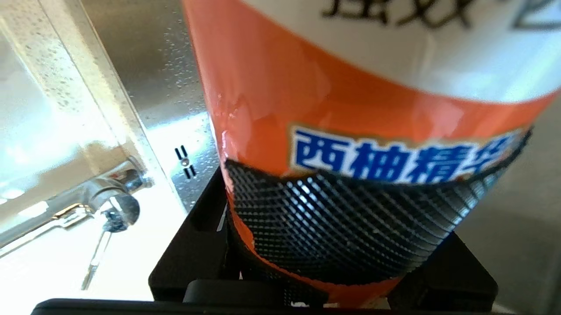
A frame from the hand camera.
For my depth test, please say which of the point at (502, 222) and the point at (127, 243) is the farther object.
The point at (127, 243).
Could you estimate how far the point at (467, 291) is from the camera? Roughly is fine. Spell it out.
Seventy-three millimetres.
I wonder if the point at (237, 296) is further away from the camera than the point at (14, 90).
No.
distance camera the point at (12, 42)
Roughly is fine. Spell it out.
Three hundred nine millimetres.
